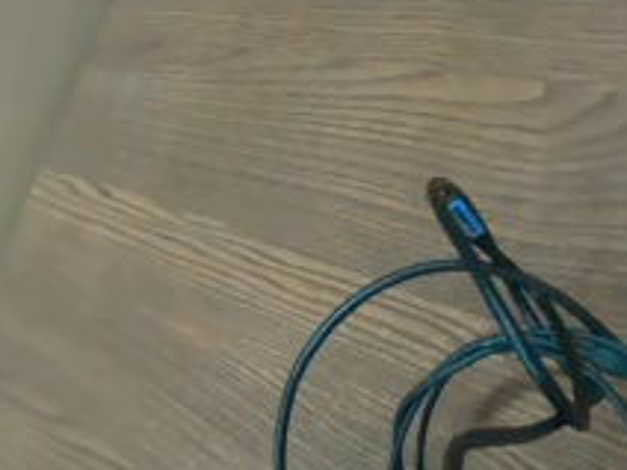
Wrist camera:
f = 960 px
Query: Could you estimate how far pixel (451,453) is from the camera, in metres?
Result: 0.429 metres
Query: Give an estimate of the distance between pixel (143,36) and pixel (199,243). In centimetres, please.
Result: 22.8 centimetres
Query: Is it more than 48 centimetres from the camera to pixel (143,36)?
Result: yes
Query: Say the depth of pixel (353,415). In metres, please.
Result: 0.491 metres
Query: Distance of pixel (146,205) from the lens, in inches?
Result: 27.4 inches
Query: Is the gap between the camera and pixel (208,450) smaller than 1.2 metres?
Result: yes
